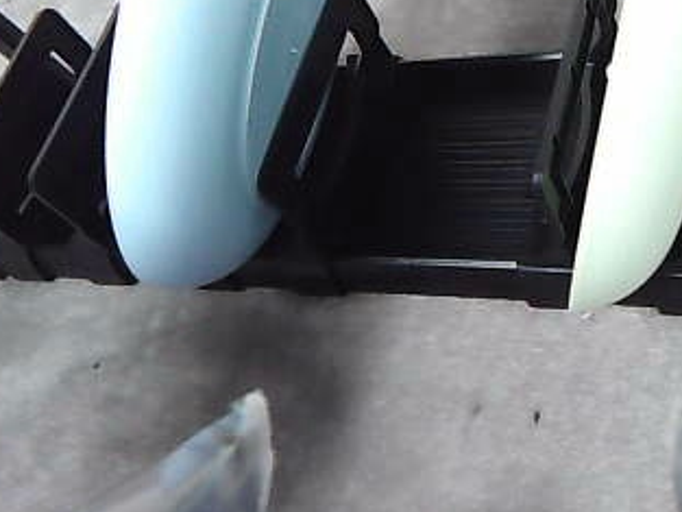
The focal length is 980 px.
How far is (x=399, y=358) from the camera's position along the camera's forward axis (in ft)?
1.30

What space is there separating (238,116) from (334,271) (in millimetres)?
105

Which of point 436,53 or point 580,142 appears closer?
point 580,142

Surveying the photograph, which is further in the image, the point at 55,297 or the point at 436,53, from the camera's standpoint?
the point at 55,297

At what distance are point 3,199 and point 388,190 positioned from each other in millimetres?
192

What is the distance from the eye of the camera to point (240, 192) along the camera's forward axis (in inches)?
14.00

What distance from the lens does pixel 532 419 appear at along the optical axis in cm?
35.3

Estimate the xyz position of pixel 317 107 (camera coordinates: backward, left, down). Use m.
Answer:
(-0.396, 0.009, -0.059)

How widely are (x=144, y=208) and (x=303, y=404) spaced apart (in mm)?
127

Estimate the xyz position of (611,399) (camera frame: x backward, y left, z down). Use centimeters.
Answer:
(-34.2, -9.6, 5.2)

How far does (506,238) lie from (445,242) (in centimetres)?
2.7

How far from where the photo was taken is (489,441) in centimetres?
35.7

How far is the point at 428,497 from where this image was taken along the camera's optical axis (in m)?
0.36

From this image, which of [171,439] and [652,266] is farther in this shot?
[171,439]

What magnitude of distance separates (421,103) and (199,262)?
0.14 meters

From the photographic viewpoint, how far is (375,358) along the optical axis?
401 mm

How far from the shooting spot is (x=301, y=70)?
1.275 feet

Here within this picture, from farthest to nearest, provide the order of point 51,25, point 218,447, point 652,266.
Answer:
1. point 51,25
2. point 652,266
3. point 218,447

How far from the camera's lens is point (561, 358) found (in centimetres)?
36.0

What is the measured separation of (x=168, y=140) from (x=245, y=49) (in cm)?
3.8

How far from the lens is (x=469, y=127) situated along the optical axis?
0.43 m

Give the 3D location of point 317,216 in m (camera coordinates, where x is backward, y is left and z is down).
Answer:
(-0.405, 0.010, -0.016)

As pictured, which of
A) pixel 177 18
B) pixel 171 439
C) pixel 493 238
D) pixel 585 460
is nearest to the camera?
pixel 177 18
